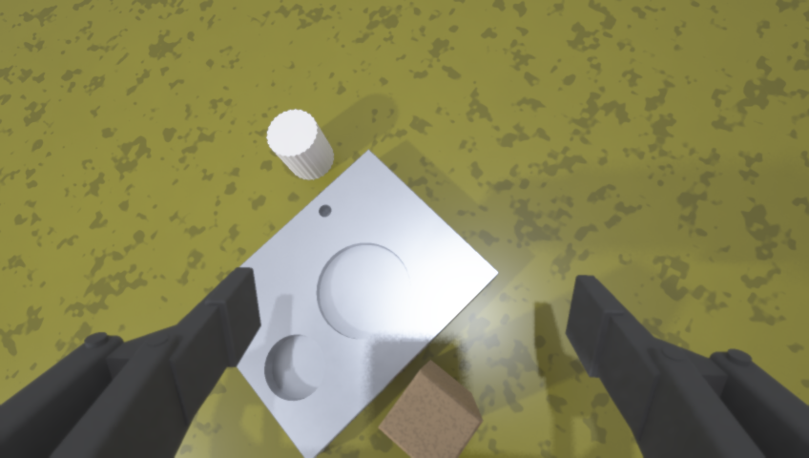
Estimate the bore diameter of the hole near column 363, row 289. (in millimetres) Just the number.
45
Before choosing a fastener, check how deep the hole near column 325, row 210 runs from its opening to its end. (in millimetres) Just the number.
12
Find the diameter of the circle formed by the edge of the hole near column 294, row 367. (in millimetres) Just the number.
29
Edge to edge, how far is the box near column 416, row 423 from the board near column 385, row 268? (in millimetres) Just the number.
5
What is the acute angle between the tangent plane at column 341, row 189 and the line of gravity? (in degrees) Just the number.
90
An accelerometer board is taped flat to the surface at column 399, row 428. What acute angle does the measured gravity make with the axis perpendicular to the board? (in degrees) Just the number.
0
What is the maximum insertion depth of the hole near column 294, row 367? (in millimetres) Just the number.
9
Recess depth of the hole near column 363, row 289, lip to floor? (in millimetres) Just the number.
5
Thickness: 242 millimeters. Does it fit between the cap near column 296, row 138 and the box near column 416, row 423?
No.
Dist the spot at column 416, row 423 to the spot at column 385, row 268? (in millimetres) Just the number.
84
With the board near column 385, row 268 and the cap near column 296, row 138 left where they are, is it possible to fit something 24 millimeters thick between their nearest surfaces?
No.
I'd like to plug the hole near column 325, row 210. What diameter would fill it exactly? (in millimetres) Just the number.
7
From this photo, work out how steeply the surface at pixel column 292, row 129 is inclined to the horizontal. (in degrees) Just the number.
0
